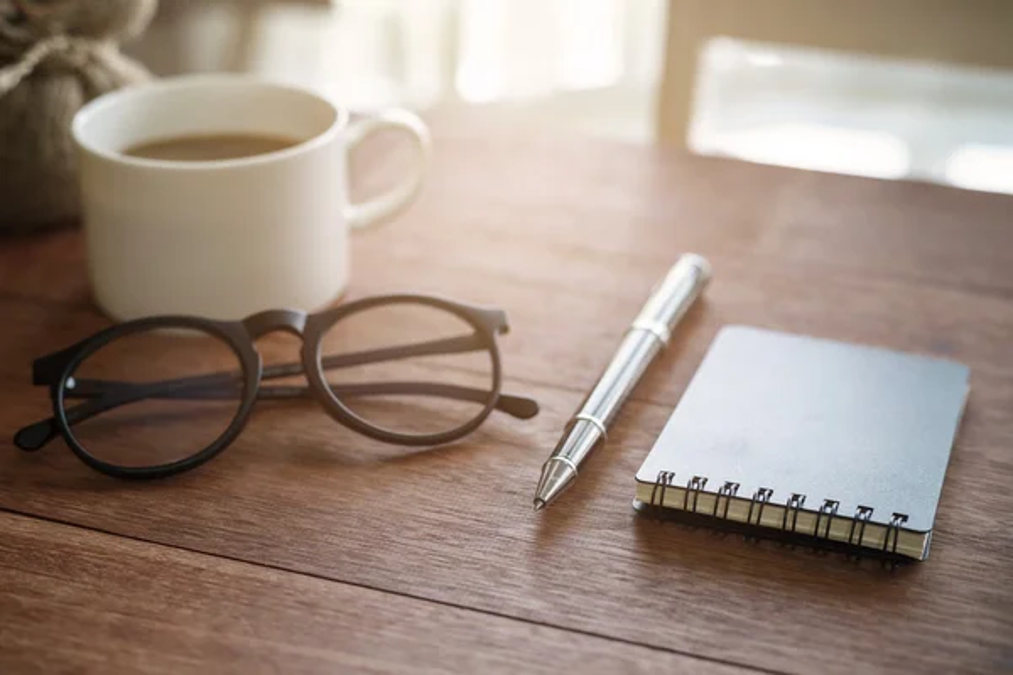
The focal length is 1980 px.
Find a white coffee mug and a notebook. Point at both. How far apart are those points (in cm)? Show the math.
White coffee mug: at (225, 201), depth ~ 59.4 cm
Notebook: at (809, 444), depth ~ 54.7 cm
Offset across the image ~ 18.2 cm
Depth offset = 59.4 - 54.7 = 4.7 cm
Straight-line distance = sqrt(offset across the image**2 + depth offset**2) = sqrt(18.2**2 + 4.7**2) = 18.8 cm
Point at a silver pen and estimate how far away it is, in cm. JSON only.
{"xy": [623, 375], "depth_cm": 58.6}
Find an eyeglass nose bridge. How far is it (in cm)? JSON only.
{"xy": [276, 323], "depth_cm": 57.5}
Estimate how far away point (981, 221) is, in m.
0.713
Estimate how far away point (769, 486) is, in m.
0.527
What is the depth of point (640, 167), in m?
0.759
